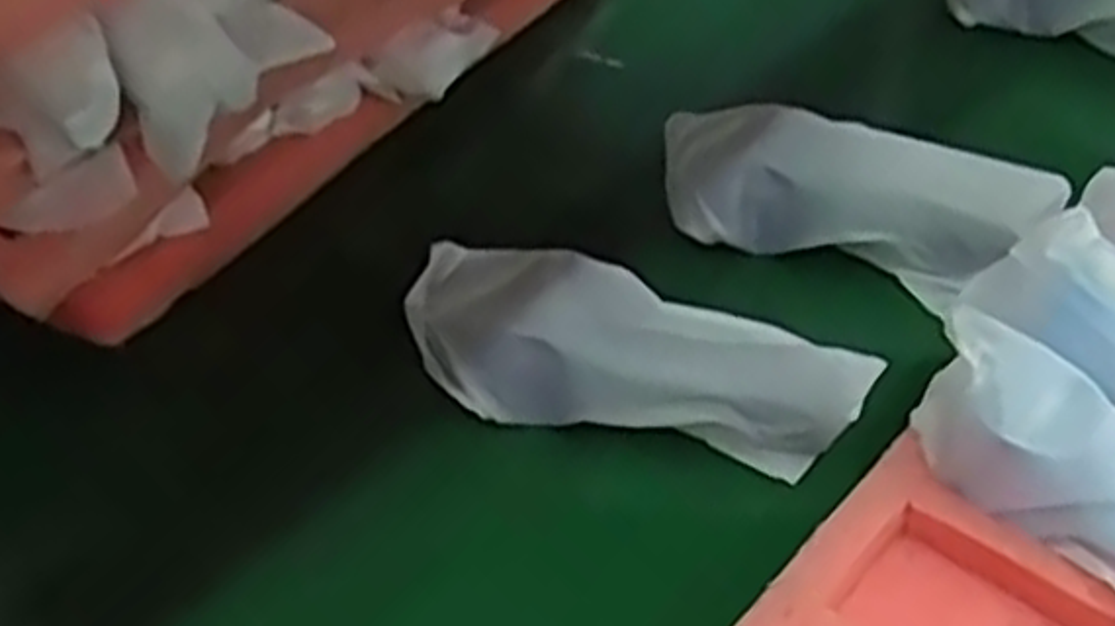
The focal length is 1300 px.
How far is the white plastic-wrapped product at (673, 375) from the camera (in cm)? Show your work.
Endpoints: (403, 308), (863, 406)
Actual span ≈ 20.4 cm
Span in pixels = √((863 - 403)² + (406 - 308)²) = 470 px
Depth = focal length · actual span / span in pixels = 1300 · 20.4 / 470 = 56.4 cm
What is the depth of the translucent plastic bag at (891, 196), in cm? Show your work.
Endpoints: (675, 114), (1059, 212)
Actual span ≈ 19.7 cm
Span in pixels = √((1059 - 675)² + (212 - 114)²) = 396 px
Depth = focal length · actual span / span in pixels = 1300 · 19.7 / 396 = 64.7 cm
